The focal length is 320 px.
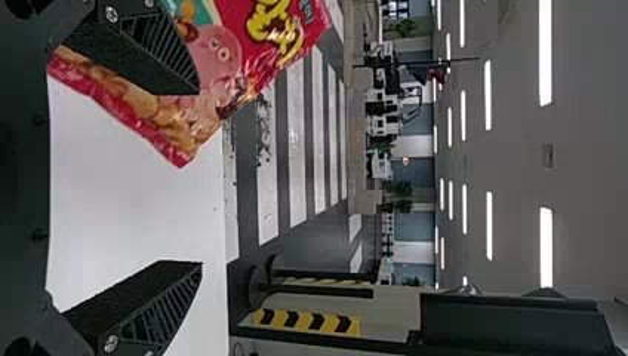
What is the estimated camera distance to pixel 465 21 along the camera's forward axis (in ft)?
24.884

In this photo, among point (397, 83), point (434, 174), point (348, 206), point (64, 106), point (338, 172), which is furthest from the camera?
point (434, 174)

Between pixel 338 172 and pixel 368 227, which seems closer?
pixel 338 172

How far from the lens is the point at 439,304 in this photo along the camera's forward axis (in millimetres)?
1463

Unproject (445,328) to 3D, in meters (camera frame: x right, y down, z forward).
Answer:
(0.556, 0.671, 1.411)

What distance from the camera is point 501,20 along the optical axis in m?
5.045

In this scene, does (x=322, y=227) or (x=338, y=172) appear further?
(x=338, y=172)

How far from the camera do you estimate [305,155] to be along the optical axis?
3778mm

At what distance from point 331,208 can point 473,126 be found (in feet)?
13.576

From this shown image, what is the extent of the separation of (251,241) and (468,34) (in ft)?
24.290

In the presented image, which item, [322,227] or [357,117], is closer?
[322,227]

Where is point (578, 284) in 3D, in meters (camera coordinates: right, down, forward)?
(2.420, 1.003, 2.976)

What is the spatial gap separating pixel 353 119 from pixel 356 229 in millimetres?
2566

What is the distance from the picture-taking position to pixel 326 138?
480.1 centimetres

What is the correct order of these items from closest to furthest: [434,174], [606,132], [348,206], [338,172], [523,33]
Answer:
[606,132] < [523,33] < [338,172] < [348,206] < [434,174]

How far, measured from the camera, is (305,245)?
3740 millimetres

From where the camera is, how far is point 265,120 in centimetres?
268.5

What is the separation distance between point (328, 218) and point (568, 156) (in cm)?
298.1

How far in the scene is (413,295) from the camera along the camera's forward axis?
2.645 meters

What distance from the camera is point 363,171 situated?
7.729 m

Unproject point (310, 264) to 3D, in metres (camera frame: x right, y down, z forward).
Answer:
(-0.106, 1.072, 3.915)

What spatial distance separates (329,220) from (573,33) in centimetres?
360.2

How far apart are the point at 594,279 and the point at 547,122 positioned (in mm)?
1713
